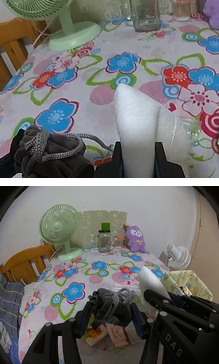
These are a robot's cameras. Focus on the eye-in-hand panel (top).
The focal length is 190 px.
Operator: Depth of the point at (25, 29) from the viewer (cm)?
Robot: 66.1 cm
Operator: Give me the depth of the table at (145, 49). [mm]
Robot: 426 mm
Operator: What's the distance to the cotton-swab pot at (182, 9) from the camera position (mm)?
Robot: 492 mm
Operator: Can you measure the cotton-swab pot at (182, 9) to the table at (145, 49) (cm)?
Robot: 20.2 cm
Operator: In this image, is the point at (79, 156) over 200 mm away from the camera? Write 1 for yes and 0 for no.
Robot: 0
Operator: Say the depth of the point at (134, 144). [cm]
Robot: 9.9 cm
